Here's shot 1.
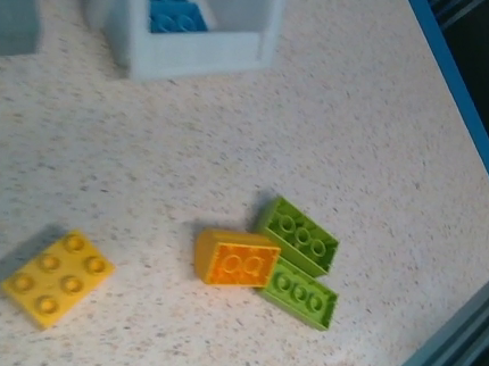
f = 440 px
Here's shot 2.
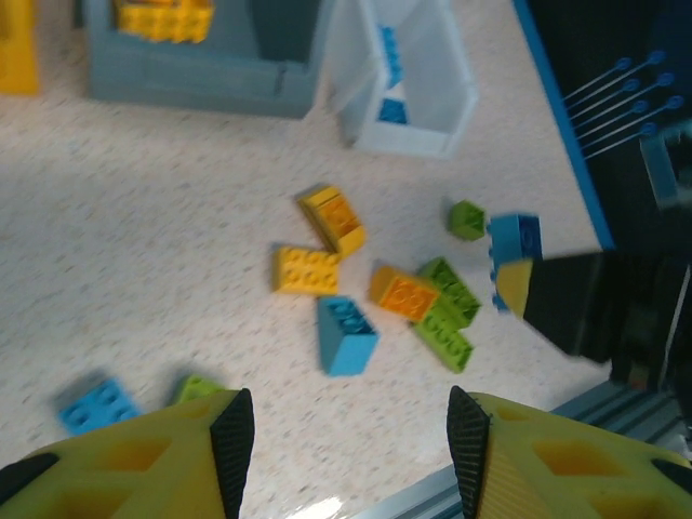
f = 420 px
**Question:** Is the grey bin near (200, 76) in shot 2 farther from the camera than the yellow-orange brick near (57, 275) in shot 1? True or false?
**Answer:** True

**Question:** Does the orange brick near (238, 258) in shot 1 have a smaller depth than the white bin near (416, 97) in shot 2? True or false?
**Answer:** True

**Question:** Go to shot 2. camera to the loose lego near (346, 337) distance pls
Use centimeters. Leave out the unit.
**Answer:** 29.5

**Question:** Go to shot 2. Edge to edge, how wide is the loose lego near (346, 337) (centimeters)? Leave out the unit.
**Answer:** 4.7

